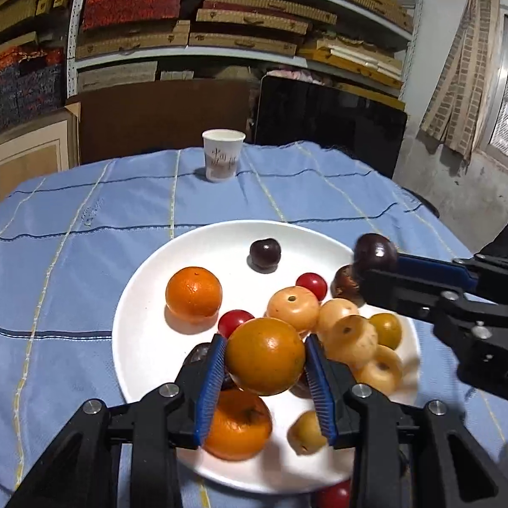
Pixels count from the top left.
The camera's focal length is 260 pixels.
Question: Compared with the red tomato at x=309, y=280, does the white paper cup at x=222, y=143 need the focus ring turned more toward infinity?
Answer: Yes.

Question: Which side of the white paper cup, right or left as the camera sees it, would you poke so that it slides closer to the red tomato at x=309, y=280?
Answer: Left.

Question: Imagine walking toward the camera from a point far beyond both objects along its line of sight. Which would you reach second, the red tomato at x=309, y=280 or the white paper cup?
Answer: The red tomato.

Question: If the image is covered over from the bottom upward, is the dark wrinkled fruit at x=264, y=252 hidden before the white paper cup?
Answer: Yes.

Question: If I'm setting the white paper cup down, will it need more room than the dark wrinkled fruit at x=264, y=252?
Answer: Yes.

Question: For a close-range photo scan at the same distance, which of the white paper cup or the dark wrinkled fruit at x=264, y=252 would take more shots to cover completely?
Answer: The white paper cup.

